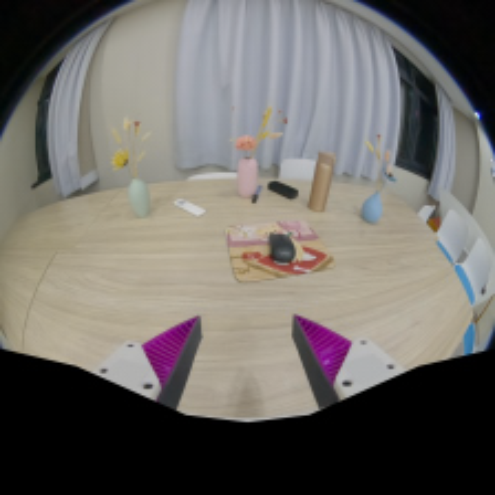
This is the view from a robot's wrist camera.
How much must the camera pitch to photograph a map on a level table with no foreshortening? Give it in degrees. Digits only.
49
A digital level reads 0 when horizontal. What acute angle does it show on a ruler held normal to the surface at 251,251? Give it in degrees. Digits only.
89
